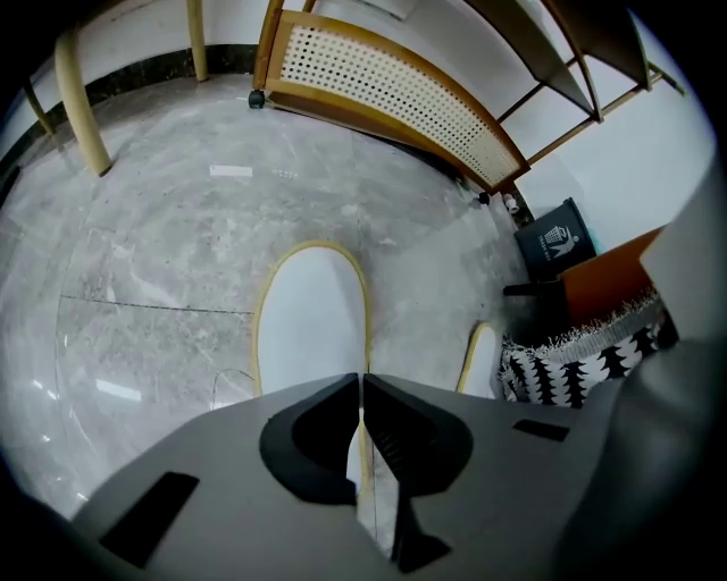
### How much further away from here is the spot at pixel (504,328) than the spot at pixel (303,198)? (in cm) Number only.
13.2

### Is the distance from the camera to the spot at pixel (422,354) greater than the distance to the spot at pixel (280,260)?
Yep.

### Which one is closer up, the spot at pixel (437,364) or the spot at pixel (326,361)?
spot at pixel (326,361)

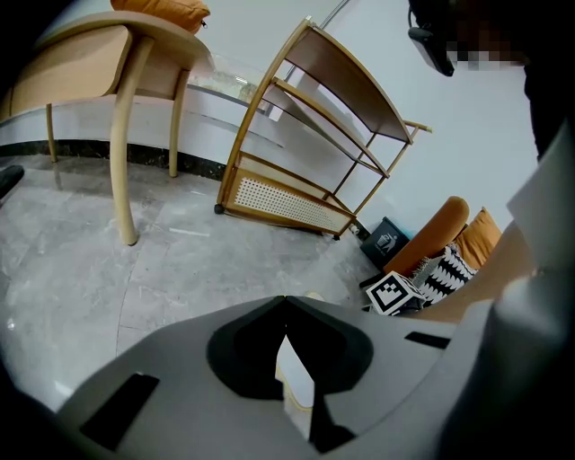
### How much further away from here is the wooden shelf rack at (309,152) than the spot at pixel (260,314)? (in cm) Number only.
62.2

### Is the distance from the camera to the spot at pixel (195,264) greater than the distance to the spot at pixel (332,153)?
Nope.

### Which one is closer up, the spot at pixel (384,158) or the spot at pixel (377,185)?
spot at pixel (377,185)

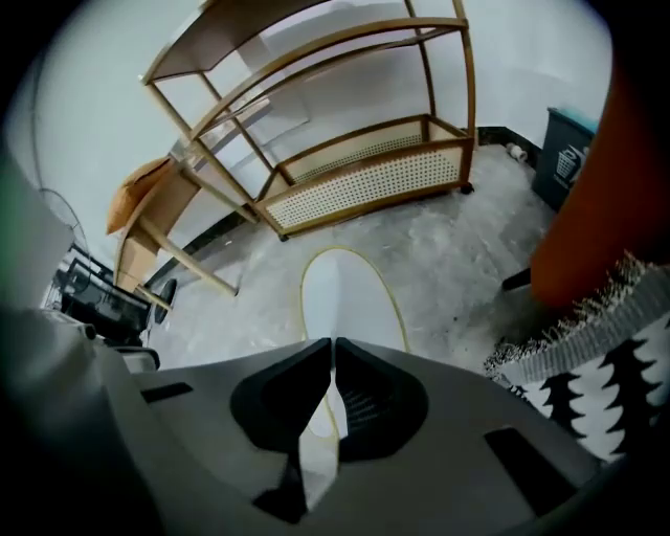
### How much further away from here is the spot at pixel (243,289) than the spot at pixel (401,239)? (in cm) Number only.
14.7

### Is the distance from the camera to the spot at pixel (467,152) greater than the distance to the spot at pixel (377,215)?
Nope.

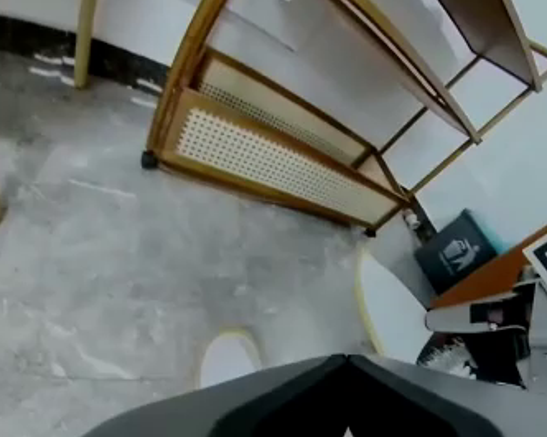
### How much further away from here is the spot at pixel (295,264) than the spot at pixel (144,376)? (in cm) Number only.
26.2

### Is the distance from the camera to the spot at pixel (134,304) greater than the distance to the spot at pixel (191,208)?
Nope.

